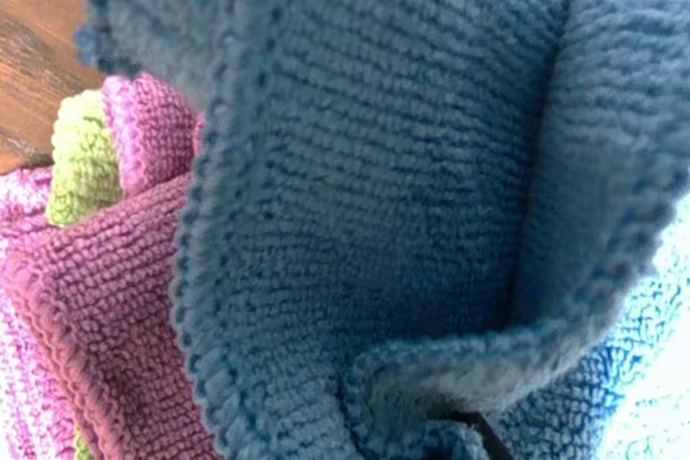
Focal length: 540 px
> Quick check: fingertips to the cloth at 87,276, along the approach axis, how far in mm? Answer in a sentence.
Along the gripper's pointing direction, the cloth at 87,276 lies ahead of the fingertips by 10 mm.
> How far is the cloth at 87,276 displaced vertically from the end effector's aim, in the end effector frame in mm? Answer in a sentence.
The TCP, moving up or down in the tool frame to center on the cloth at 87,276, needs to go 26 mm up.
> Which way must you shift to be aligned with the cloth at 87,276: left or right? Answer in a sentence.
To grasp the cloth at 87,276, the jaws have to slide left.
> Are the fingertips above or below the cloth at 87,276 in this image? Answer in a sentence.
In the image, the fingertips are below the cloth at 87,276.
